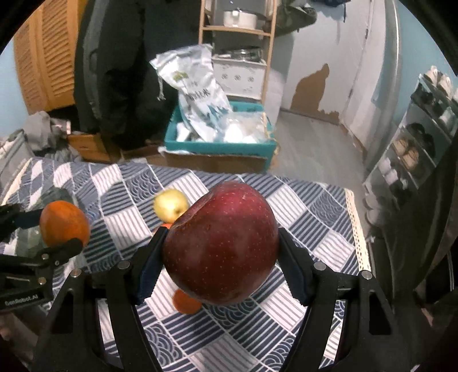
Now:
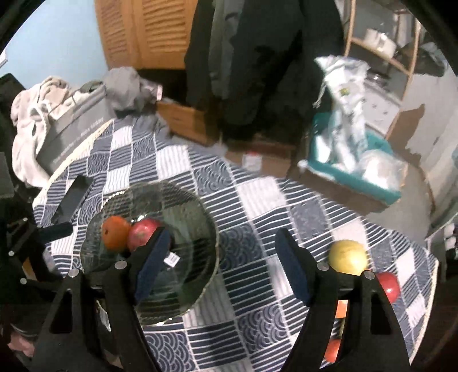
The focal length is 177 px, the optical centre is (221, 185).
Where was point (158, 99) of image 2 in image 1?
[68, 133]
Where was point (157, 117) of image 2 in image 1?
[70, 149]
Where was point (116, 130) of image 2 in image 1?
[33, 165]
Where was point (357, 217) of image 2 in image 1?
[187, 173]
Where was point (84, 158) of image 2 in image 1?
[16, 191]
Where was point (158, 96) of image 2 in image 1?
[67, 131]
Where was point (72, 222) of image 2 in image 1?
[14, 236]
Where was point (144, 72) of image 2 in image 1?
[54, 112]
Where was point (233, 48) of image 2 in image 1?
[96, 78]
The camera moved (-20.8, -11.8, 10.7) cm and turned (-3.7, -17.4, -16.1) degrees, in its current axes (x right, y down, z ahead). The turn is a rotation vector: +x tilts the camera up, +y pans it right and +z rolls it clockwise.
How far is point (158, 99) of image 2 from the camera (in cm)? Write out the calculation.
In image 1: (68, 133)
Lens distortion: too large to triangulate
Depth by eye ≈ 83.5 cm
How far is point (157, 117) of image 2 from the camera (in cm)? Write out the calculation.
In image 1: (70, 149)
Lens distortion: too large to triangulate
Depth by eye ≈ 86.9 cm
